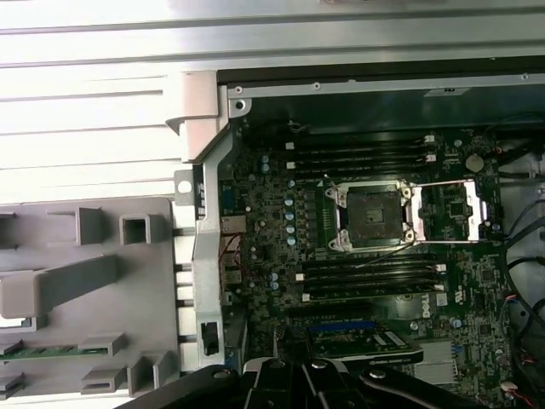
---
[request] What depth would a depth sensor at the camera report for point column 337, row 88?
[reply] Approximately 0.215 m
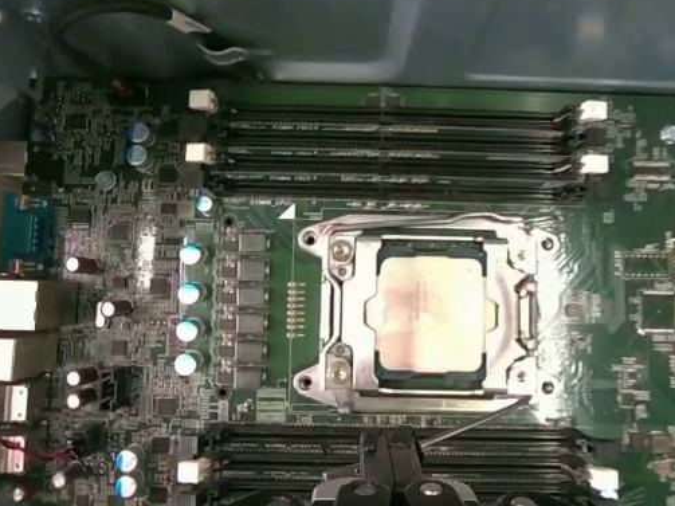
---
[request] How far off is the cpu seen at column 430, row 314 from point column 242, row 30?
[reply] Approximately 0.121 m
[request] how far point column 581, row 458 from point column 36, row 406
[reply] Approximately 0.202 m
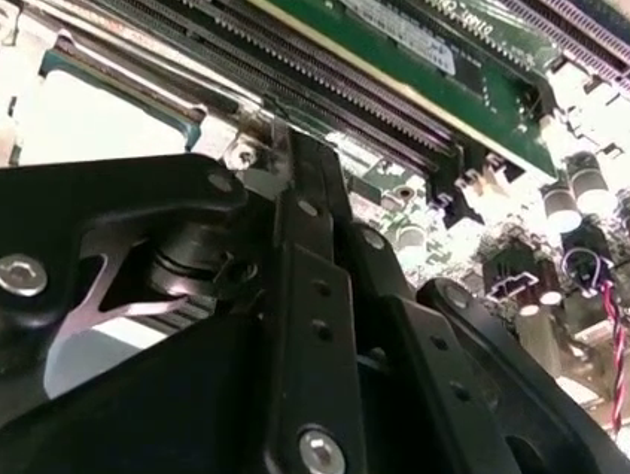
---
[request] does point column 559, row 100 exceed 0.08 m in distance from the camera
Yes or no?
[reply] Yes
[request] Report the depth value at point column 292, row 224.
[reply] Approximately 0.109 m
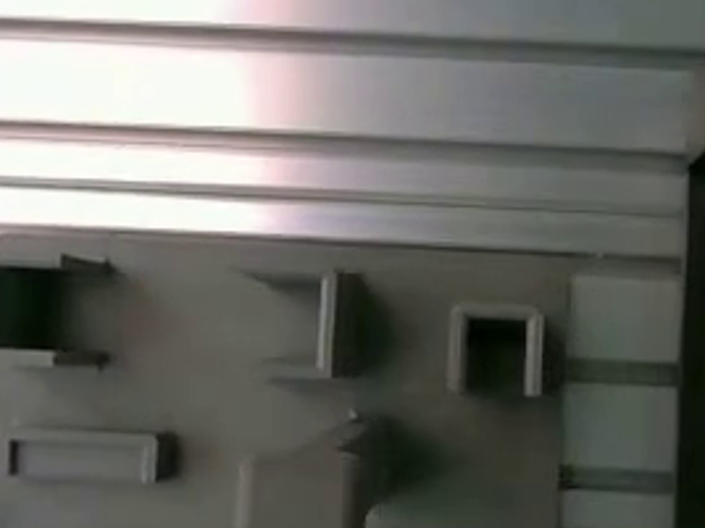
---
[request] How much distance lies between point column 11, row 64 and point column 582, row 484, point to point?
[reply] Approximately 0.270 m
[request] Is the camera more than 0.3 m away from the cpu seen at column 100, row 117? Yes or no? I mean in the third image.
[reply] No
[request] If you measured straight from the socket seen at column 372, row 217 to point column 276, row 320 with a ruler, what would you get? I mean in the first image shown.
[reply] Approximately 0.150 m
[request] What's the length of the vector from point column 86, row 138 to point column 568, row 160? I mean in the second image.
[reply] Approximately 0.190 m
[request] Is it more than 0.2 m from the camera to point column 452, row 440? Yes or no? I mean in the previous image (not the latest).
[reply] No
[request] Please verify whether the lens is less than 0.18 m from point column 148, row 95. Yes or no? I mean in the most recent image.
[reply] No
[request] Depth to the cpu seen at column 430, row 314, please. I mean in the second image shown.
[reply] Approximately 0.200 m
